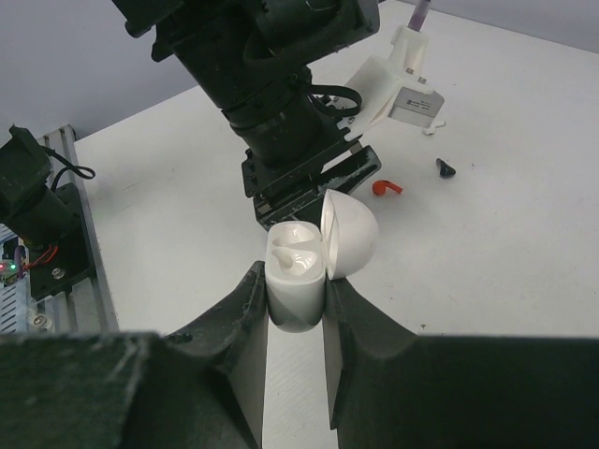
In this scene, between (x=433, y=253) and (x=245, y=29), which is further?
(x=433, y=253)

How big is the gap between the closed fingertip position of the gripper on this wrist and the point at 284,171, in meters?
0.13

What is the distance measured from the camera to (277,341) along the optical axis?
1.031ft

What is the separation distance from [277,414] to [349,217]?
0.705 ft

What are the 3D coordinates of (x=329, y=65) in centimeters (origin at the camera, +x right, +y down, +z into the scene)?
(5.0, -28.0, 63.0)

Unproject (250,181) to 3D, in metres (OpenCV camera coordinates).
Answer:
(-0.040, -0.035, 0.285)

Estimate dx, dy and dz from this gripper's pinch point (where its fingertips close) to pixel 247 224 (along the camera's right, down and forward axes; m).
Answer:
(-0.059, -0.021, 0.266)

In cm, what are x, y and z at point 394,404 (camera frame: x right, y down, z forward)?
(1.3, 2.5, 5.1)

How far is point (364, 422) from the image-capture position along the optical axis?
0.06 metres

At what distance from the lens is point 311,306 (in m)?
0.12

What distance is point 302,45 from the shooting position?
197mm

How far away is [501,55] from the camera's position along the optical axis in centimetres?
54.8

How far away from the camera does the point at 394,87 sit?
0.808 ft

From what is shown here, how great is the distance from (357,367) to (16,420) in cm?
4.7

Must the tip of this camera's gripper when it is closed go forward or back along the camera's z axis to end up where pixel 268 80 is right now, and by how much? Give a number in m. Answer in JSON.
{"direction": "forward", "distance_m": 0.071}

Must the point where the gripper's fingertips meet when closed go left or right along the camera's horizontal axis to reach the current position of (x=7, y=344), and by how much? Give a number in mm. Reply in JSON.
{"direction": "left", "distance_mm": 26}

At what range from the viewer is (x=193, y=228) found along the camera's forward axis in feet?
1.40

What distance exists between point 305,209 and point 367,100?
3.60 inches

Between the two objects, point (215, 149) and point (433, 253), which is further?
point (215, 149)

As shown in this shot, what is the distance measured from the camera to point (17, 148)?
0.37m

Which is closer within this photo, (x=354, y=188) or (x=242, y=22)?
(x=242, y=22)

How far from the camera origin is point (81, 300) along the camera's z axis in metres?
0.39

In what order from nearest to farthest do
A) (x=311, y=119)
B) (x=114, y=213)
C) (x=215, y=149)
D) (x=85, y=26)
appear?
1. (x=311, y=119)
2. (x=114, y=213)
3. (x=215, y=149)
4. (x=85, y=26)

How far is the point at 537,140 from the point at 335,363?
435 millimetres

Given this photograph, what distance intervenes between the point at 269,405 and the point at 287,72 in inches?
9.47

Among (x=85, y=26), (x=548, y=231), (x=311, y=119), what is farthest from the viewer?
(x=85, y=26)

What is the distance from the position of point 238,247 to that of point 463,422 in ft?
1.22
